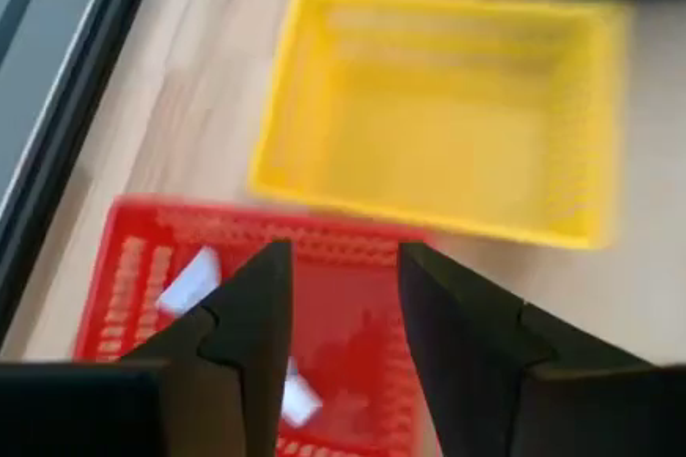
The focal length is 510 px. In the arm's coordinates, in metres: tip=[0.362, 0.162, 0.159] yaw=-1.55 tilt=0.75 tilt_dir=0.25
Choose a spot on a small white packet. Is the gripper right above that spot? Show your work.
Small white packet: pixel (192, 282)
Where the gripper would land: (389, 331)
Error right in the picture ≈ -0.100 m
Error up in the picture ≈ 0.024 m
Picture right, in the arm's axes = (cos(yaw), sin(yaw)) = (cos(-1.55), sin(-1.55)) = (0.021, -1.000)
Picture up, in the arm's axes = (-sin(yaw), cos(yaw)) = (1.000, 0.021)
Move = error right × picture right + error up × picture up = -0.100 × (0.021, -1.000) + 0.024 × (1.000, 0.021) = (0.022, 0.101) m
New position = tip + move = (0.362, 0.162) + (0.022, 0.101) = (0.384, 0.263) m
Distance to move = √(0.022² + 0.101²) = 0.103 m
Lined up (within 0.02 m)? 0.103 ≥ 0.02, so no
